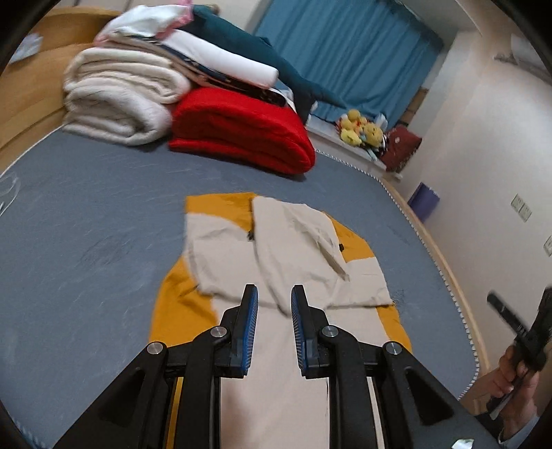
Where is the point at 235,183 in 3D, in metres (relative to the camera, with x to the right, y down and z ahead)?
(-0.128, -0.167, 0.679)

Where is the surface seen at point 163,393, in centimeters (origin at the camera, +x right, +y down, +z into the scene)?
(-3.5, 5.0, 4.5)

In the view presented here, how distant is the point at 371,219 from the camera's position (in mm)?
910

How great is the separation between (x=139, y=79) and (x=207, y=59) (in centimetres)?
26.6

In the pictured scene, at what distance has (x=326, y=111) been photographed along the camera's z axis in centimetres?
171.8

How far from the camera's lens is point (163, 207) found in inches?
18.95

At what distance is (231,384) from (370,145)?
165.5 cm

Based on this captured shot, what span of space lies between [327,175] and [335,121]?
3.509 feet

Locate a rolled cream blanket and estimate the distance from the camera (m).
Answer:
(117, 100), 0.488 m

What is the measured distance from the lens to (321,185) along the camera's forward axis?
936mm

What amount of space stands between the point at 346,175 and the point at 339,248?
77.4 cm

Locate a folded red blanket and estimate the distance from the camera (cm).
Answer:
(242, 128), 66.9 cm

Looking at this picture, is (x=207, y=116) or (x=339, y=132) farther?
(x=339, y=132)

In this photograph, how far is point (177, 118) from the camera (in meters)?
0.609

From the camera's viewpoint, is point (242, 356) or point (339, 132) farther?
point (339, 132)

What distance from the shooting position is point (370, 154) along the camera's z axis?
4.518 ft

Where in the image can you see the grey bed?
(86, 225)

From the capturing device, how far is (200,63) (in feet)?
1.859

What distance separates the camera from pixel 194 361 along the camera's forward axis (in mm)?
59

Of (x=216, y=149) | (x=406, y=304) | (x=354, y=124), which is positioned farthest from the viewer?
(x=354, y=124)
